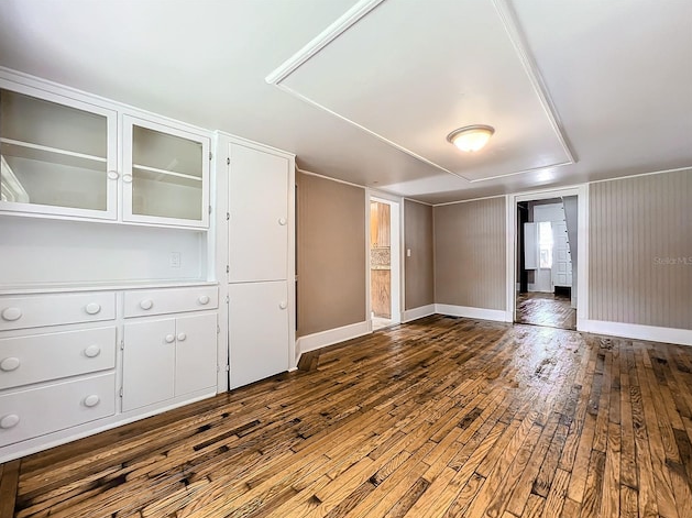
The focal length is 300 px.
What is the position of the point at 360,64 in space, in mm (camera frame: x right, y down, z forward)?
(82, -1126, 1743)

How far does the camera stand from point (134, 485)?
1525 mm

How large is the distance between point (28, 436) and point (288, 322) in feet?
6.29

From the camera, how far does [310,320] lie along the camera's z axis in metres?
3.89

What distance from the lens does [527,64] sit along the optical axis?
1733 mm

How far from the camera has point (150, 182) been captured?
2.39 metres

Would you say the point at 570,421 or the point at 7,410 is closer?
the point at 7,410

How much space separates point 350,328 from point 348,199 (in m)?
1.89

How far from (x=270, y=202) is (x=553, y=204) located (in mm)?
9704

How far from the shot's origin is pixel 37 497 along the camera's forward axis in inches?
57.1

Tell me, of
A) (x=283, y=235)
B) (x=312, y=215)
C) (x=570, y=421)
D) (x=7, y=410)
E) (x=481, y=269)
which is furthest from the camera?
(x=481, y=269)

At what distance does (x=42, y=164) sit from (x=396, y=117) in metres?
2.54

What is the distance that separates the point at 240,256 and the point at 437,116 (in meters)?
2.05

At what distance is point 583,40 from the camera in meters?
1.57

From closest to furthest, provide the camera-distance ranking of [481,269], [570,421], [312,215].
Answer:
[570,421], [312,215], [481,269]

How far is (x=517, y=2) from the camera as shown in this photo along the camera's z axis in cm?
135

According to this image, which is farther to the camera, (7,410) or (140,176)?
(140,176)

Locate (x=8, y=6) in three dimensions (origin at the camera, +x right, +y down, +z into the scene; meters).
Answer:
(-1.50, -1.12, 1.32)

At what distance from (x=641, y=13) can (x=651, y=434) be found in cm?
239

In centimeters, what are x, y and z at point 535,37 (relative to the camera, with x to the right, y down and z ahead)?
(97, -113, 155)

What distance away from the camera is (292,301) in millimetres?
3160

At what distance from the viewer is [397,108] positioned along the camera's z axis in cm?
225

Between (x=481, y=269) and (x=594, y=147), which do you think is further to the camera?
(x=481, y=269)
